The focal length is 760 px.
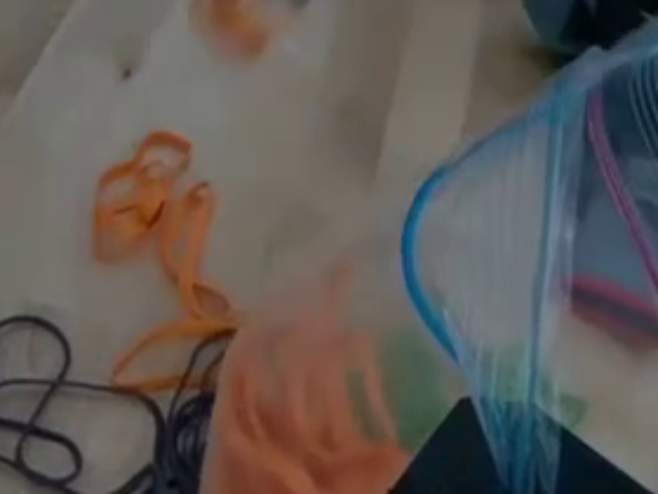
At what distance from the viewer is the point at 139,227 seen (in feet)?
1.180

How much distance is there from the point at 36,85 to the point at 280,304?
0.156m

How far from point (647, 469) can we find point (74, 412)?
27.4 cm

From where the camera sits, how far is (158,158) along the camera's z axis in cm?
38.2

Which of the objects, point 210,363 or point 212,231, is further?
point 212,231

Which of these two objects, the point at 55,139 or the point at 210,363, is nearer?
the point at 210,363

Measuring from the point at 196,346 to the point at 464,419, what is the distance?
25.7cm

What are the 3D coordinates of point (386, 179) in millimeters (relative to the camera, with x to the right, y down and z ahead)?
(32, -36, 417)

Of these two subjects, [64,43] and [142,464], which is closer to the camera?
[142,464]

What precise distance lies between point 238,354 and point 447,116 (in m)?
0.209

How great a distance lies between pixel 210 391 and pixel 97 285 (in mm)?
67

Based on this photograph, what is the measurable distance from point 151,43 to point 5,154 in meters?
0.100

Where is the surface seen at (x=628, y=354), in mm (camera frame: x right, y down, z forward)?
(166, 59, 403)

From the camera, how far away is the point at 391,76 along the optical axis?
458 mm

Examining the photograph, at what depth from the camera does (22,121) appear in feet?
1.220

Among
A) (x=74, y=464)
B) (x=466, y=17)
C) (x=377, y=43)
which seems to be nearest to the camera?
(x=74, y=464)

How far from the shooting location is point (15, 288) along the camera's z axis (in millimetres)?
330

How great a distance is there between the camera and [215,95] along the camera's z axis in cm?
41.3

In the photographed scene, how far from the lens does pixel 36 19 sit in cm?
40.4

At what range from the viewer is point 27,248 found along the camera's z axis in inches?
13.39

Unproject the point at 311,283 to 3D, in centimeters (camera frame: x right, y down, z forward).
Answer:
(-0.7, 1.8, 36.6)

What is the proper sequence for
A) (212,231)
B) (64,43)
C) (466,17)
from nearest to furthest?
(212,231), (64,43), (466,17)

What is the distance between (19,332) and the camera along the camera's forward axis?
12.62 inches
